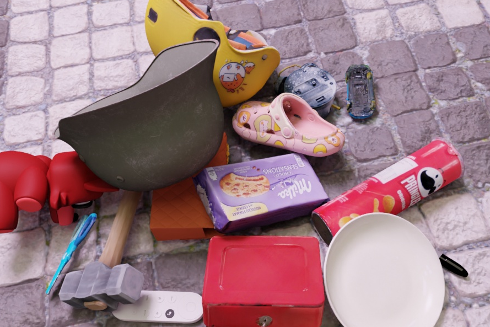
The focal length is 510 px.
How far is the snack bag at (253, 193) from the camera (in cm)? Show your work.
Edges: (202, 203), (319, 180)
Actual size parallel to the image plane ≈ 17.6 cm
Apparent size = √((319 − 202)² + (203 − 180)²) = 119 px
Depth = focal length × actual size / apparent size = 510 × 17.6 / 119 = 75.4 cm
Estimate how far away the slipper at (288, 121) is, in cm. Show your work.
Edges: (234, 113), (345, 140)
Actual size parallel to the image plane ≈ 18.0 cm
Apparent size = √((345 − 234)² + (140 − 113)²) = 114 px
Depth = focal length × actual size / apparent size = 510 × 18.0 / 114 = 80.5 cm
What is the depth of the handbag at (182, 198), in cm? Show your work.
Edges: (224, 132), (210, 237)
Actual size parallel to the image plane ≈ 16.4 cm
Apparent size = √((224 − 210)² + (237 − 132)²) = 106 px
Depth = focal length × actual size / apparent size = 510 × 16.4 / 106 = 78.9 cm
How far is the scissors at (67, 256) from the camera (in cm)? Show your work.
Edges: (95, 213), (45, 294)
Actual size parallel to the image plane ≈ 14.0 cm
Apparent size = √((95 − 45)² + (294 − 213)²) = 95 px
Depth = focal length × actual size / apparent size = 510 × 14.0 / 95 = 75.2 cm
